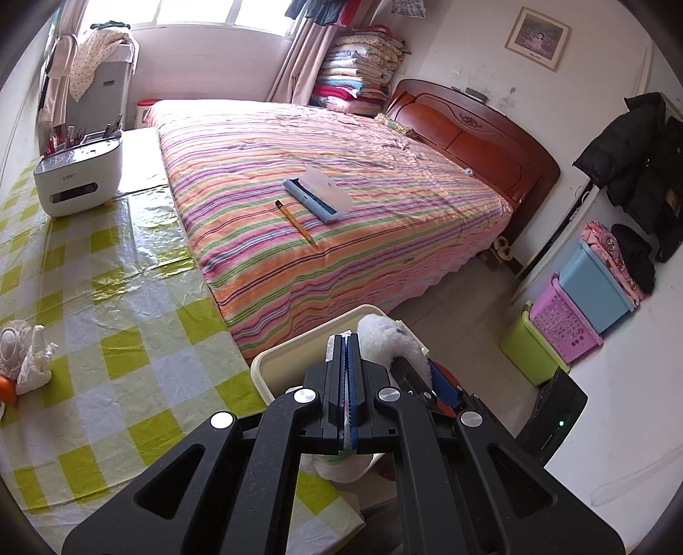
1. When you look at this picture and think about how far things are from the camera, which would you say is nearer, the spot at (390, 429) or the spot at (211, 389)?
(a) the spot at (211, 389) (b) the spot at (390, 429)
b
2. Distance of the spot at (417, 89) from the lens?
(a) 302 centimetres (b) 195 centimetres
b
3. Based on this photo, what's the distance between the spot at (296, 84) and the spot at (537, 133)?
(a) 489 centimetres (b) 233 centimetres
b
